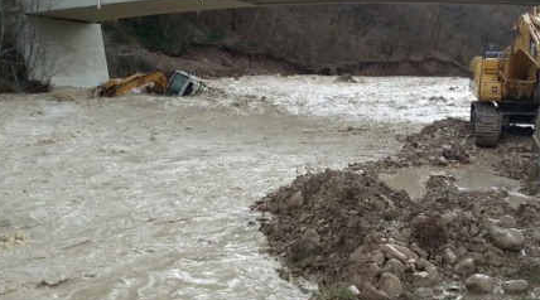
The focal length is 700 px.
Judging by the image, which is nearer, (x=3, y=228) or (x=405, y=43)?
(x=3, y=228)

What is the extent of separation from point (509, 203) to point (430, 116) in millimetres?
16710

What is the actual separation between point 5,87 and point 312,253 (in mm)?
23051

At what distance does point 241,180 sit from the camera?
547 inches

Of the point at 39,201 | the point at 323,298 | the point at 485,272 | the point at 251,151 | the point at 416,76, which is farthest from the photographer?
the point at 416,76

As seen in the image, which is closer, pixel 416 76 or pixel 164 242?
pixel 164 242

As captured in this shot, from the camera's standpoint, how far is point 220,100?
98.0 ft

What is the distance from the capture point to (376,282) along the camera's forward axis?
7.00 metres

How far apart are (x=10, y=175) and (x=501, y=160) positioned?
33.8 feet

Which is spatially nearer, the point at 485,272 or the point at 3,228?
the point at 485,272

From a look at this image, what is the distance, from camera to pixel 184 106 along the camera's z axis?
1082 inches

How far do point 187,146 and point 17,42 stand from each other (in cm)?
1484

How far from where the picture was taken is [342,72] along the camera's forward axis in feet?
192

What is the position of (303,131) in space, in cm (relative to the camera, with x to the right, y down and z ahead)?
(106, -58, 2220)

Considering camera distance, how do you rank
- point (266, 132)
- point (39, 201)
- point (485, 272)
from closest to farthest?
point (485, 272), point (39, 201), point (266, 132)

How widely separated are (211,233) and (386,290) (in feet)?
12.8

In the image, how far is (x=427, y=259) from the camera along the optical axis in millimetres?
7837

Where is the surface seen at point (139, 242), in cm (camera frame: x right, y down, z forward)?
(-178, 126, 981)

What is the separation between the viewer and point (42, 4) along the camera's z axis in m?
29.6

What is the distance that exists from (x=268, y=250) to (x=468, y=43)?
2723 inches

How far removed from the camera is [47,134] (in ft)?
65.8

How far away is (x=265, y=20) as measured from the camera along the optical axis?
5859cm

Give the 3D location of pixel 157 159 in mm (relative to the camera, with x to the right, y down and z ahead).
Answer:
(-2625, 215, 16658)
